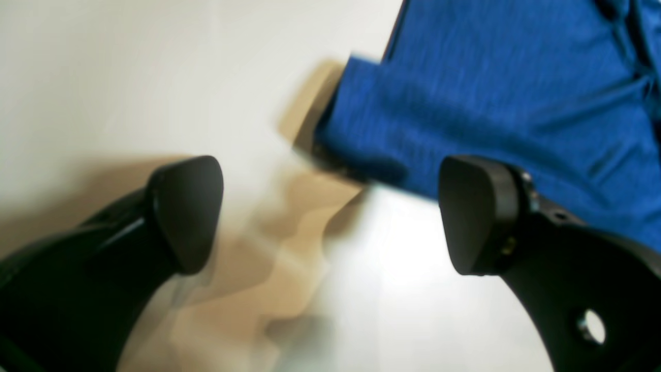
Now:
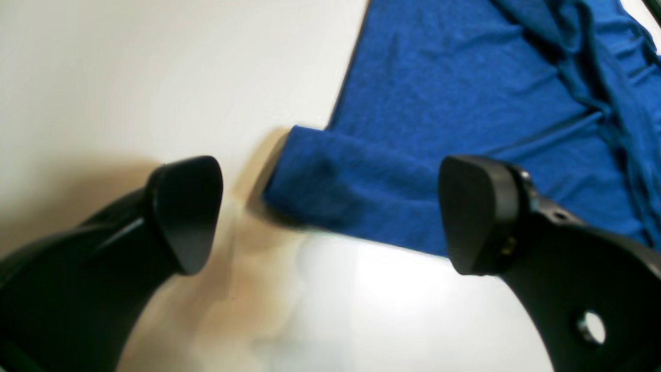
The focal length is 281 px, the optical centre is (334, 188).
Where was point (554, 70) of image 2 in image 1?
[610, 27]
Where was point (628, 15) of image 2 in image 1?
out of view
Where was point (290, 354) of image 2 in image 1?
[340, 319]
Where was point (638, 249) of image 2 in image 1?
on the gripper
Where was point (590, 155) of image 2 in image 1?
[635, 124]
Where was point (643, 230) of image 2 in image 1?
out of view
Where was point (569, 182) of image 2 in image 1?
[616, 150]
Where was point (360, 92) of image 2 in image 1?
[418, 25]
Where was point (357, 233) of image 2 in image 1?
[413, 187]
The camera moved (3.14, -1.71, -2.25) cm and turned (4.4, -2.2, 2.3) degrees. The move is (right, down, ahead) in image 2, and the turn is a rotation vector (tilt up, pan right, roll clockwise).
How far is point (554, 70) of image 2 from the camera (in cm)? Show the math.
In image 1: (610, 27)
Lens distortion: too large to triangulate
Estimated depth ≈ 24.9 cm
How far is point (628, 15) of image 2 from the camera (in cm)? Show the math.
In image 1: out of view, so can't triangulate
Estimated depth ≈ 31.9 cm
